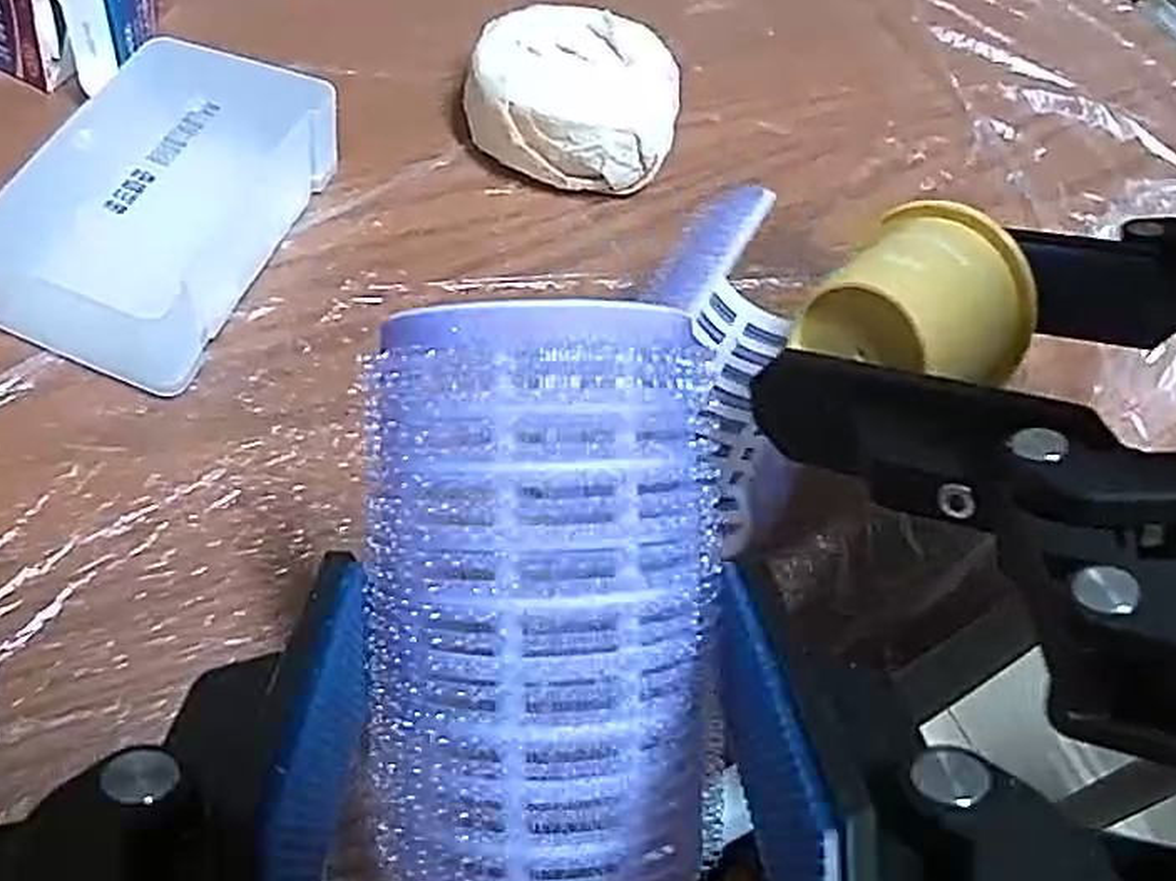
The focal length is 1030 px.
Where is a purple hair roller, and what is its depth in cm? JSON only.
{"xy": [542, 607], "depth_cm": 10.0}
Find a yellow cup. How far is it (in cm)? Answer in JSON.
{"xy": [919, 290], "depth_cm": 14.6}
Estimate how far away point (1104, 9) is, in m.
0.38
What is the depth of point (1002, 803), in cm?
7.1
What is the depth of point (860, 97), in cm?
29.8
